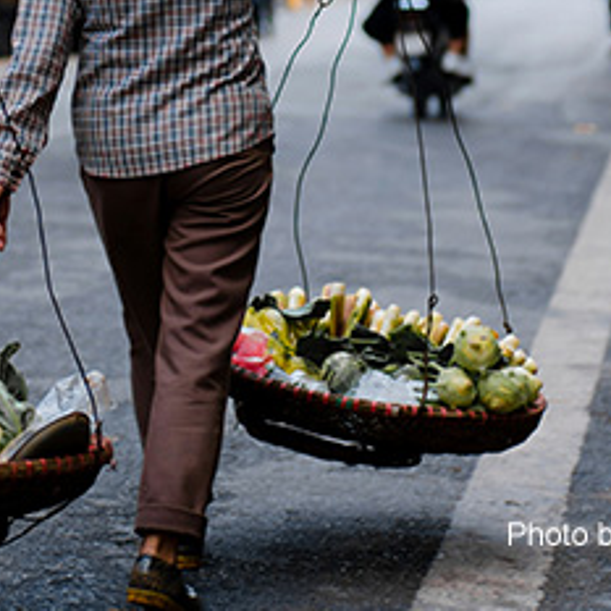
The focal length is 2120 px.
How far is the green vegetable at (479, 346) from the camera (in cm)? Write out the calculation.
Edge pixels: (476, 321), (476, 373)
True size ~ 11.5 cm
Size in the image = 373 - 321 = 52 px
Depth = focal length * true size / size in the image = 2120 * 11.5 / 52 = 468.8 cm
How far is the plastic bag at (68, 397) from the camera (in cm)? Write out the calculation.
Edge pixels: (34, 409), (113, 398)
True size ~ 16.1 cm
Size in the image = sqrt((113 - 34)**2 + (409 - 398)**2) = 80 px
Depth = focal length * true size / size in the image = 2120 * 16.1 / 80 = 426.6 cm
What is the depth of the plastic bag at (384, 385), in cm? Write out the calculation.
Edge pixels: (356, 382), (421, 395)
True size ~ 14.7 cm
Size in the image = sqrt((421 - 356)**2 + (395 - 382)**2) = 66 px
Depth = focal length * true size / size in the image = 2120 * 14.7 / 66 = 472.2 cm
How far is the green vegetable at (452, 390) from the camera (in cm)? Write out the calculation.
Edge pixels: (432, 387), (476, 387)
True size ~ 9.5 cm
Size in the image = 476 - 432 = 44 px
Depth = focal length * true size / size in the image = 2120 * 9.5 / 44 = 457.7 cm
